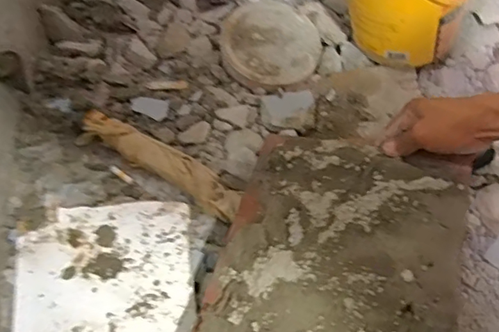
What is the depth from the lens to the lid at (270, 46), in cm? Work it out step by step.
Edge pixels: (219, 46), (322, 46)
Actual size parallel to the image plane ≈ 15.7 cm
Apparent size = 322 - 219 = 103 px
Focal length ≈ 510 px
Depth = focal length · actual size / apparent size = 510 · 15.7 / 103 = 77.7 cm
